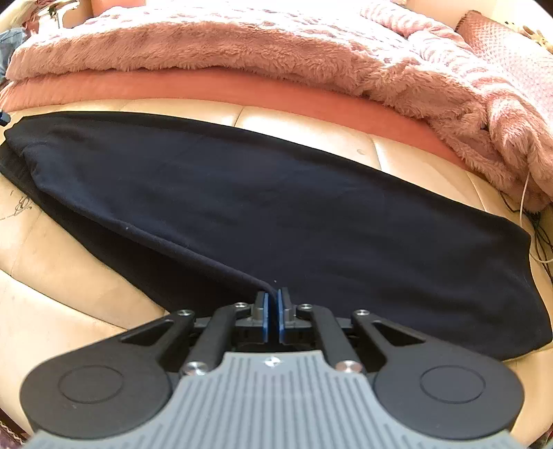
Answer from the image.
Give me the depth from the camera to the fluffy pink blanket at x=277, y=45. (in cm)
about 34.1 centimeters

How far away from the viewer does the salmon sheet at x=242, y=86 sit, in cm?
about 36.8 centimeters

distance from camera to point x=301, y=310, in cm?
about 9.9 centimeters

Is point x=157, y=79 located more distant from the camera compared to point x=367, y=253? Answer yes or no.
yes

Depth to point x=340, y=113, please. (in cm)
about 36.9 centimeters

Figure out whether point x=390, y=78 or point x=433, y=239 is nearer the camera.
point x=433, y=239

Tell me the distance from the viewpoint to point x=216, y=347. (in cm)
about 6.6 centimeters

